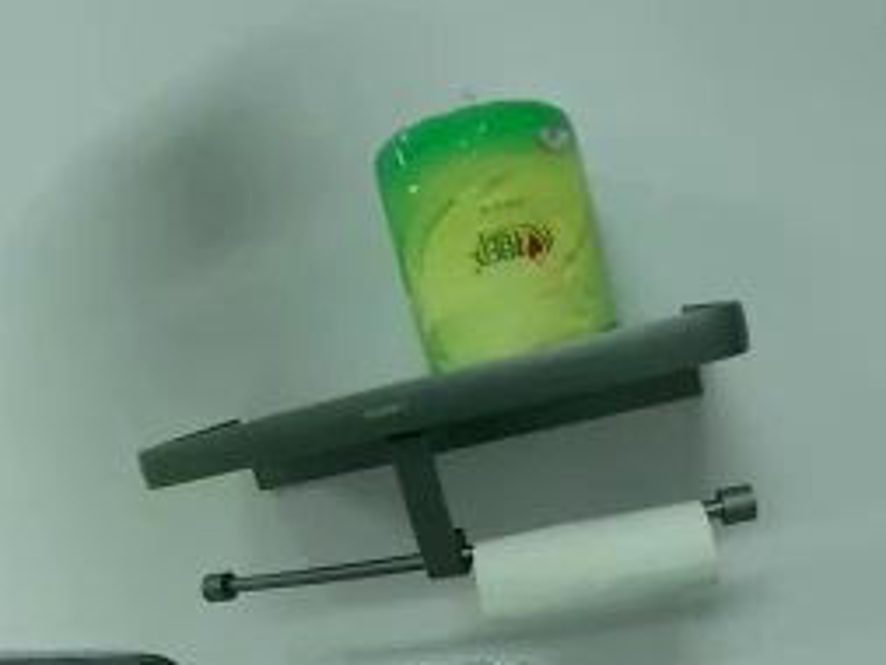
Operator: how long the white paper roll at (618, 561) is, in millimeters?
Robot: About 104 mm.
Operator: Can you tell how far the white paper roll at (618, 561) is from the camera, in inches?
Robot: It's roughly 8.5 in from the lens.
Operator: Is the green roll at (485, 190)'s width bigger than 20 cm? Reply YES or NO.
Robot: NO
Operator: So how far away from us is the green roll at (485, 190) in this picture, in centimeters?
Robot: Maybe 19.6 cm.
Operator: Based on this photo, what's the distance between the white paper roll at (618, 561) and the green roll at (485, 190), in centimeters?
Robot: About 16.1 cm apart.
